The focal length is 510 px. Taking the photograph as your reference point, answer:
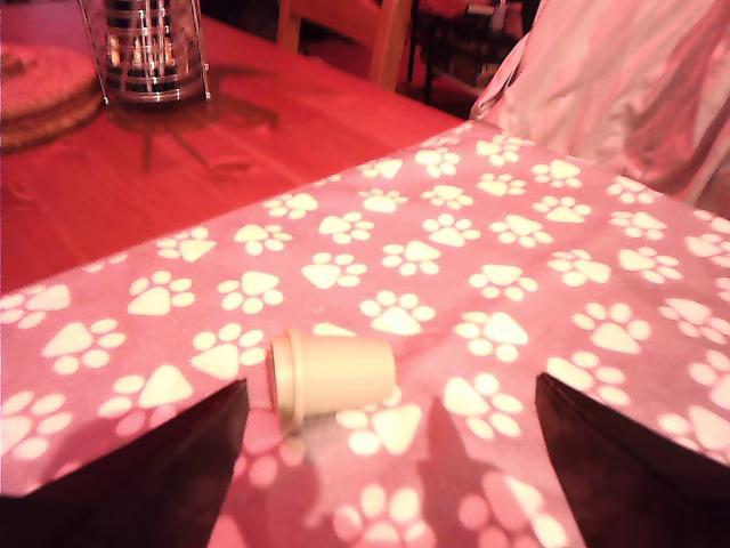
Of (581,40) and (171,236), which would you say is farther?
(581,40)

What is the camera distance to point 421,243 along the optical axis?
0.939ft

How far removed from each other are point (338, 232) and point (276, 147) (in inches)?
5.08

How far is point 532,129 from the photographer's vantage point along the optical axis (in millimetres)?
541

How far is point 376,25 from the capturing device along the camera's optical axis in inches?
26.30

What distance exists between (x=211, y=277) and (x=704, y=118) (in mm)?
400

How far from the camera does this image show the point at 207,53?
1.879 ft

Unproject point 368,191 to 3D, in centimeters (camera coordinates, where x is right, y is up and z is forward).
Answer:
(0.0, 5.6, 33.1)

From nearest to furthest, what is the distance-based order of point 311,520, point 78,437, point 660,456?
point 660,456 → point 311,520 → point 78,437

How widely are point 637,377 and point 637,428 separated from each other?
0.134 m

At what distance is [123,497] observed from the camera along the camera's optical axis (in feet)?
0.258

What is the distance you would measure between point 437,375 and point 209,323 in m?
0.103

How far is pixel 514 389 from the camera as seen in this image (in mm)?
207

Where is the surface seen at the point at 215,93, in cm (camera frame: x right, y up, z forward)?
(-14.1, 17.1, 47.6)

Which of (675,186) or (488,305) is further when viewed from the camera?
(675,186)

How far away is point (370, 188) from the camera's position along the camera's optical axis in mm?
334

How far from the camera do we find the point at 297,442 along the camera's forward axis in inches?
7.26

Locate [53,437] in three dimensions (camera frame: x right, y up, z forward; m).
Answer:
(-0.111, -0.056, 0.183)

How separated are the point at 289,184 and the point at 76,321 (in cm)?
16.0

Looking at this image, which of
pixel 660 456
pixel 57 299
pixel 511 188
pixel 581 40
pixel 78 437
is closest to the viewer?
pixel 660 456

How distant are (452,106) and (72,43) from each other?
6.327 ft

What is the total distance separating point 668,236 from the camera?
29.9cm
